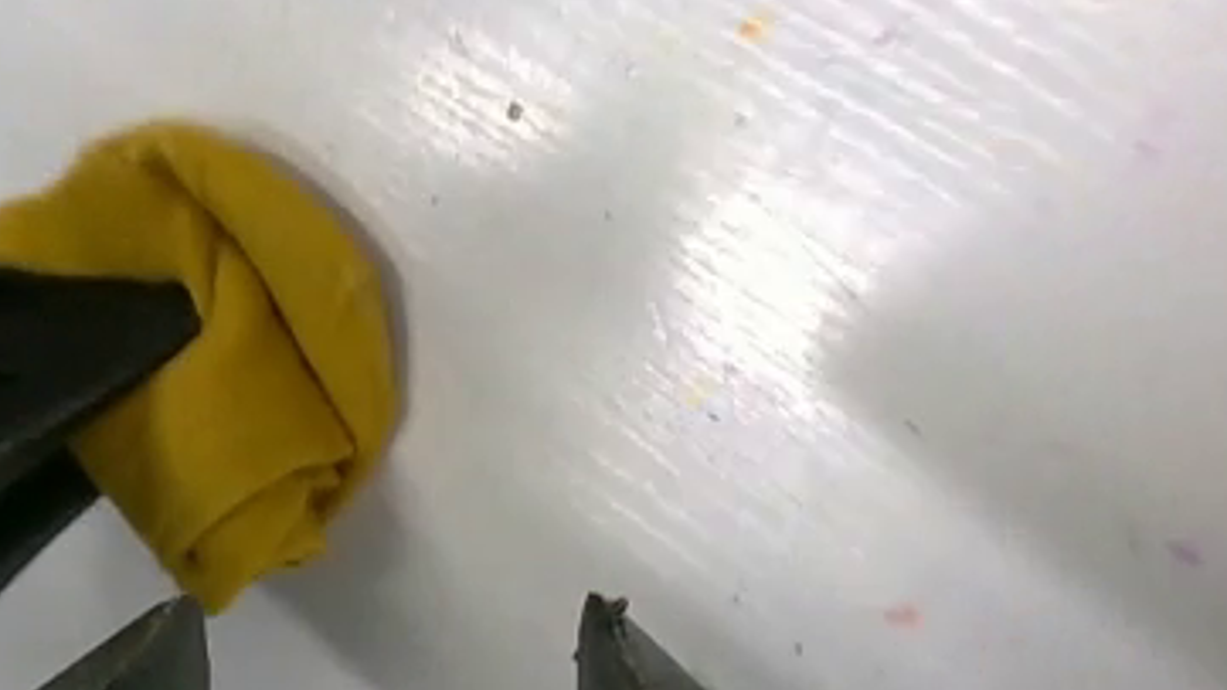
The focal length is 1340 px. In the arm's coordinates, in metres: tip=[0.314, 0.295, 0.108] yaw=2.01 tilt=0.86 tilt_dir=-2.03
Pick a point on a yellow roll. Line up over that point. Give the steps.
Yellow roll: at (243, 365)
Where the gripper would land: (736, 475)
Error right in the image ≈ -0.088 m
Error up in the image ≈ 0.014 m
Image right, in the arm's axes = (cos(yaw), sin(yaw)) = (cos(2.01), sin(2.01)) = (-0.425, 0.905)
Image up, in the arm's axes = (-sin(yaw), cos(yaw)) = (-0.905, -0.425)
Move = error right · image right + error up · image up = -0.088 · (-0.425, 0.905) + 0.014 · (-0.905, -0.425) = (0.025, -0.086) m
Target = tip + move = (0.314, 0.295) + (0.025, -0.086) = (0.339, 0.209) m
Distance to move = √(0.025² + (-0.086)²) = 0.090 m
Lined up before moving (within 0.02 m)? 0.090 ≥ 0.02, so no
